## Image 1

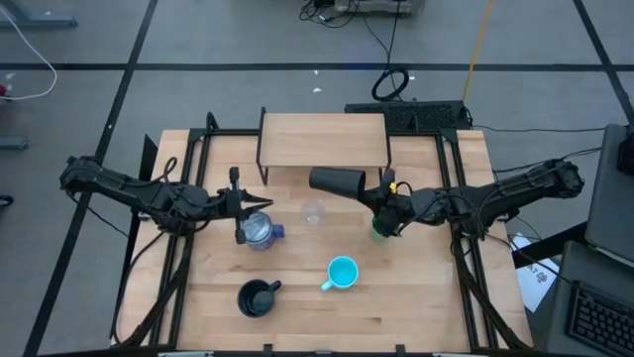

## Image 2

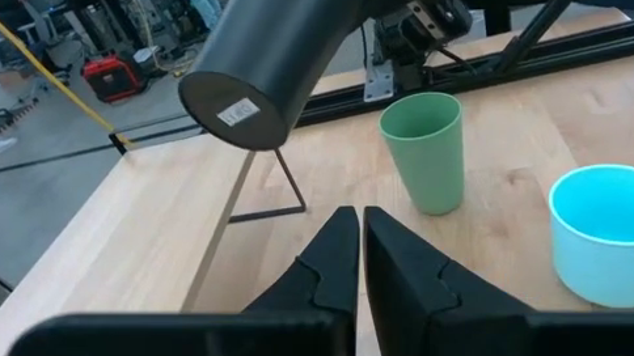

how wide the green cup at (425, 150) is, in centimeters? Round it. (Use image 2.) 7 centimetres
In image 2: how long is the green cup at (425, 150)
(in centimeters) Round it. 14 centimetres
